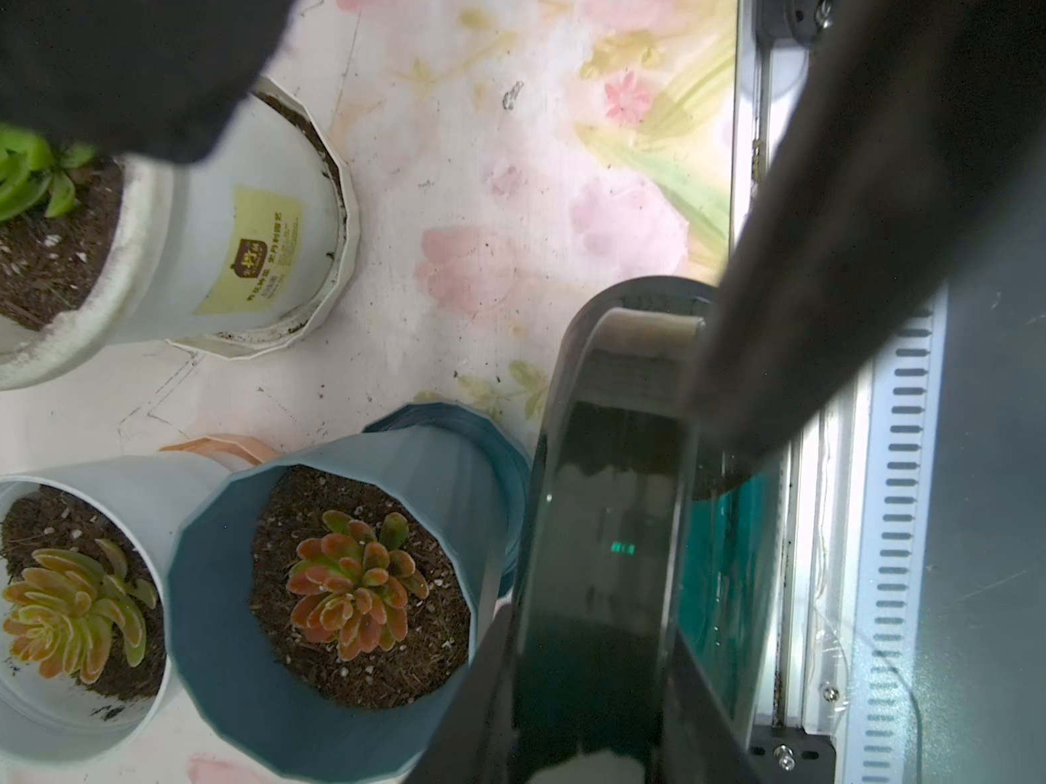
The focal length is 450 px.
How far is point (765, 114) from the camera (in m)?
0.268
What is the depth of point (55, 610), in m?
0.203
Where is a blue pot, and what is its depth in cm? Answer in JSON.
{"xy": [477, 507], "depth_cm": 22.0}
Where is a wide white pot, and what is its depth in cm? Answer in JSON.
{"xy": [227, 269], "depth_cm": 20.8}
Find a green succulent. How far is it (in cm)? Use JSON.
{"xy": [352, 577], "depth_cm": 20.3}
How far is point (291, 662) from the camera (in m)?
0.226
